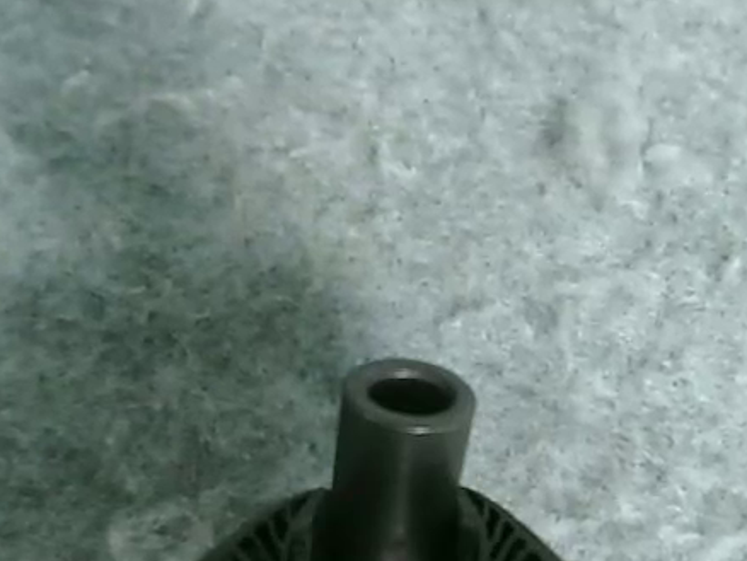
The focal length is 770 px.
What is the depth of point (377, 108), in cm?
17.2
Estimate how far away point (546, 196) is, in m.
0.174
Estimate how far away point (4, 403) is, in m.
0.143
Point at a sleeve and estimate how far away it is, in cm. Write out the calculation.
Pixel: (401, 469)
Edge pixels: (333, 480), (458, 498)
Span in pixels = sqrt((458 - 333)**2 + (498 - 480)**2) = 126 px
Physical span ~ 1.9 cm
Depth = focal length * physical span / span in pixels = 770 * 1.9 / 126 = 11.6 cm
